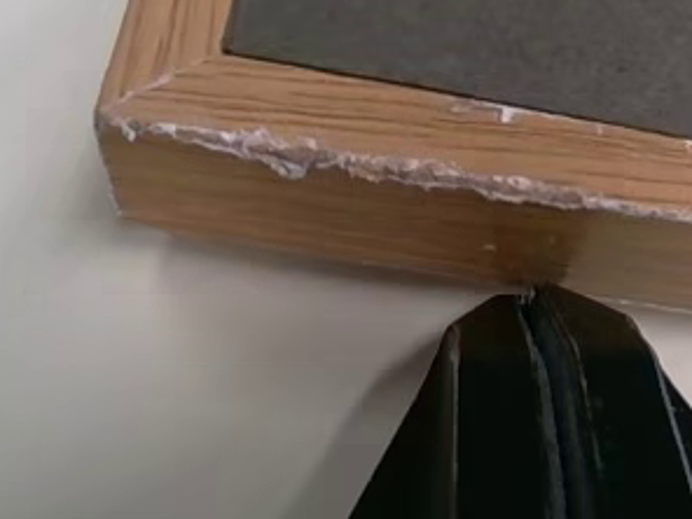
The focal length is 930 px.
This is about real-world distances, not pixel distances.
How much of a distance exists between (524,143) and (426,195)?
0.034 ft

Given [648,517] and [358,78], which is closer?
[648,517]

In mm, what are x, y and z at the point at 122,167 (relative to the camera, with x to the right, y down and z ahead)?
(-20, -8, 85)

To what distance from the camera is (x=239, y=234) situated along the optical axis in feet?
0.298

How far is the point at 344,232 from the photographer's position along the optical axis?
0.088 meters

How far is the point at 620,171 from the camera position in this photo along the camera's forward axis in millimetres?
82

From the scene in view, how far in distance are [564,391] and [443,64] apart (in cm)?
3.6

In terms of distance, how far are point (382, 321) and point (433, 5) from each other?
3.4 centimetres

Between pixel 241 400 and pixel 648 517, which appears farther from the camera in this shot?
pixel 241 400

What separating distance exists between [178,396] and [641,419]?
52mm

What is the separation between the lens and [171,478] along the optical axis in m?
0.097

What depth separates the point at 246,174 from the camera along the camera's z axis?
0.272 feet

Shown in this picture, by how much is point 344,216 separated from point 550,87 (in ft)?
0.079

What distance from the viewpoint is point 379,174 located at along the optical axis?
0.080 m

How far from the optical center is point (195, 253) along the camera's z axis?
0.106 metres

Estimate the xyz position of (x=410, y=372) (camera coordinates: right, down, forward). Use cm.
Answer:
(0.7, 1.2, 10.0)

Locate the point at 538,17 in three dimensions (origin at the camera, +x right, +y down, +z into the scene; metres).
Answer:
(0.020, -0.025, 0.094)

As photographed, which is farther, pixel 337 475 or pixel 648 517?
pixel 337 475

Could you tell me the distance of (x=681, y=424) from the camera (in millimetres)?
68

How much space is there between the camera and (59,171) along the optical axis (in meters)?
0.110
